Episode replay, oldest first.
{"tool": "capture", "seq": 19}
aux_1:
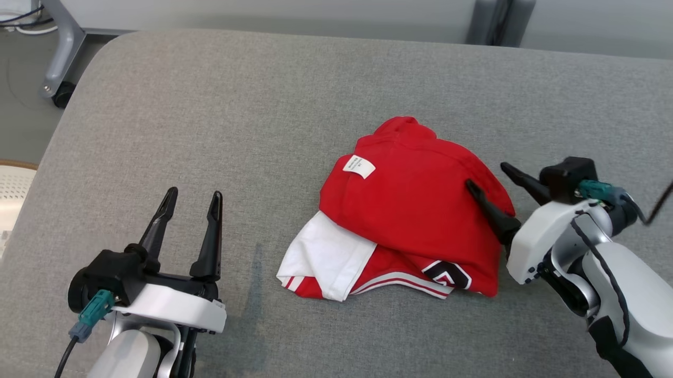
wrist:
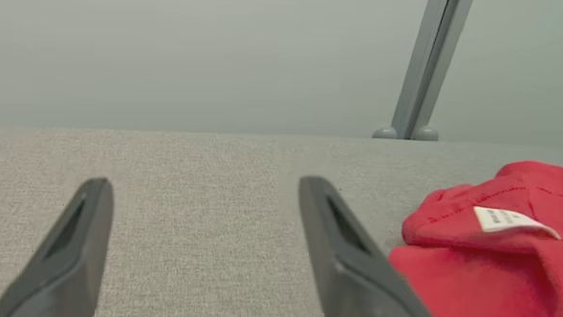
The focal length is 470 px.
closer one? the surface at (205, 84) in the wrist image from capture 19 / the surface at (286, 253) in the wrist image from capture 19 surface at (286, 253) in the wrist image from capture 19
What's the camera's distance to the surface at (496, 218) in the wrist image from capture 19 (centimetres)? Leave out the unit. 23.3
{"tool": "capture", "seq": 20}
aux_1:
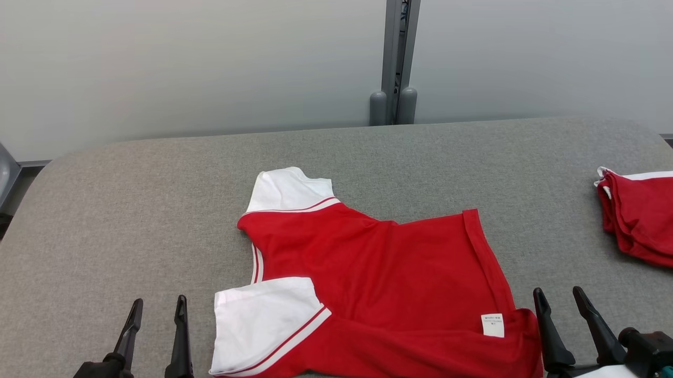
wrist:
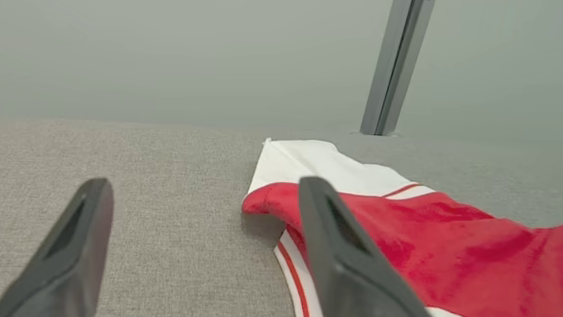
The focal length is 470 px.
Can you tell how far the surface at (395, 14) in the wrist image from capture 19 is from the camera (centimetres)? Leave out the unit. 70.6
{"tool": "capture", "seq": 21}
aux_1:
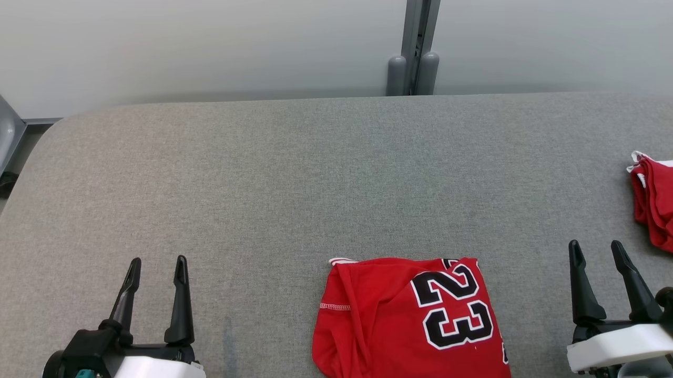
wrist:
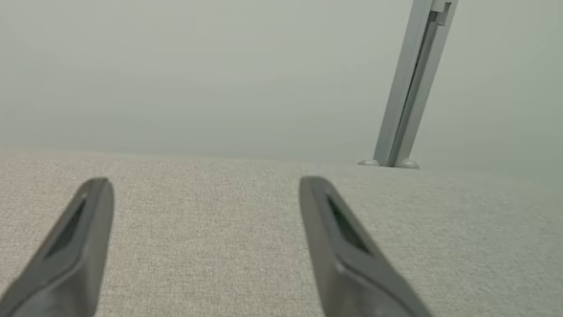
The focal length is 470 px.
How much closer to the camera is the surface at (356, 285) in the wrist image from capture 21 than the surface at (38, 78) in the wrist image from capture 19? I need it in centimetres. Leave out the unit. 58.7
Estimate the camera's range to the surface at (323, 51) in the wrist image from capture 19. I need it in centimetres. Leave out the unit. 71.7
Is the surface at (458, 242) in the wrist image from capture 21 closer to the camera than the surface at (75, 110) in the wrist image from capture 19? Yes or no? yes
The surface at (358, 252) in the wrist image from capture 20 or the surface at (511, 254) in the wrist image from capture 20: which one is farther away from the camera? surface at (511, 254) in the wrist image from capture 20
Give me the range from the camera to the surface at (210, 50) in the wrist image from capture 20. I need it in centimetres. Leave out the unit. 74.8
